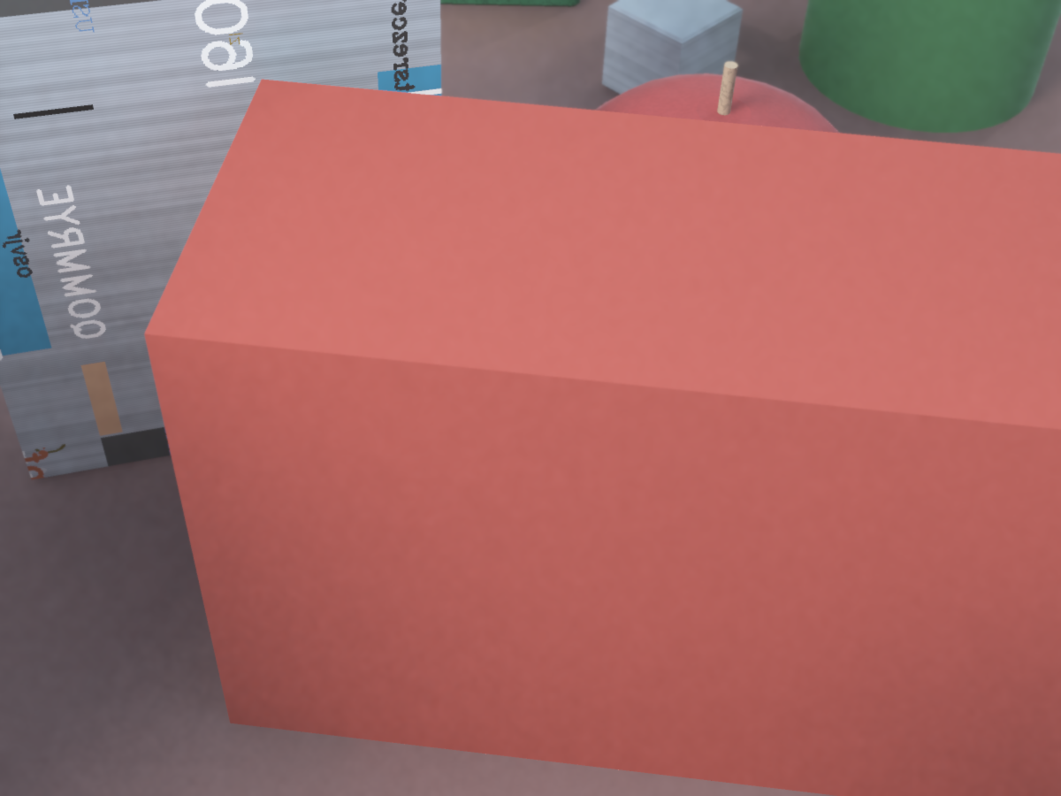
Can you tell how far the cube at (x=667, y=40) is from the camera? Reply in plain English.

Relative to the camera, the cube at (x=667, y=40) sits at a depth of 36.6 cm.

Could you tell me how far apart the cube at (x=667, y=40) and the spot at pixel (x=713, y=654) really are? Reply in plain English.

Taking depth into account, the cube at (x=667, y=40) and the spot at pixel (x=713, y=654) are 20.2 cm apart.

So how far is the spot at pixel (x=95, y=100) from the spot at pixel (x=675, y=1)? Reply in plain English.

distance from the spot at pixel (x=95, y=100) to the spot at pixel (x=675, y=1) is roughly 19.5 cm

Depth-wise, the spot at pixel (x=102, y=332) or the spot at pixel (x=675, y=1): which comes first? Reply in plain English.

The nearer to the camera, of the spot at pixel (x=102, y=332) and the spot at pixel (x=675, y=1), is the spot at pixel (x=102, y=332).

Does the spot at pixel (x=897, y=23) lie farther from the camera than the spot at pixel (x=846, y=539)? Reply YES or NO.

YES

